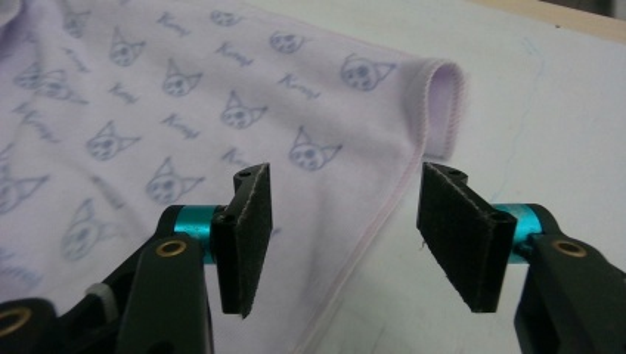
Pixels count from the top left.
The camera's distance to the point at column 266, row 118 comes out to 7.7 inches.
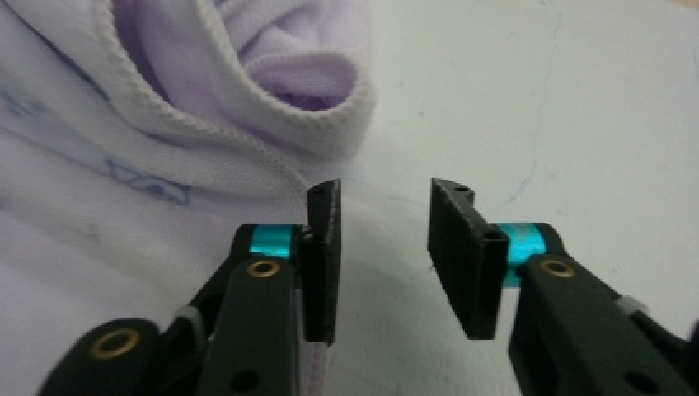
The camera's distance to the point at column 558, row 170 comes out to 5.7 inches.
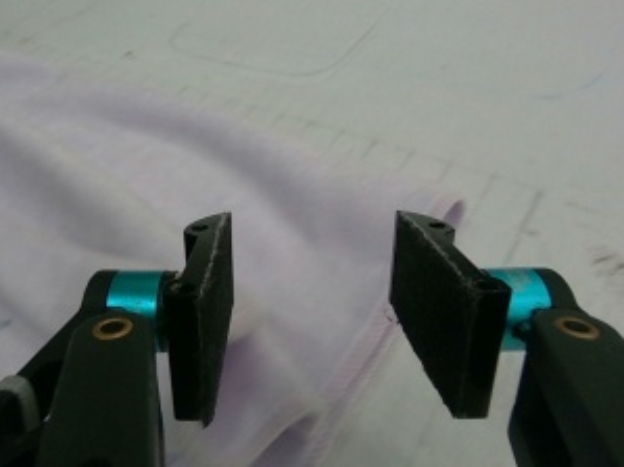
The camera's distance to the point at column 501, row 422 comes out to 5.8 inches.
